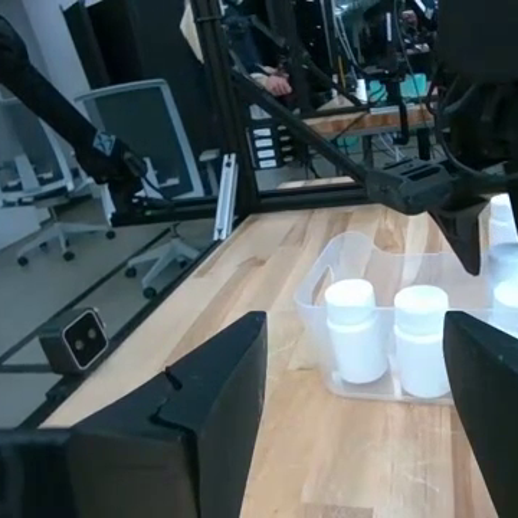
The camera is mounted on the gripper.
remaining stroke from fingertips to the bottle @ x=420, y=301: 7 in.
the bottle @ x=420, y=301 lateral side vs the fingertips: Right.
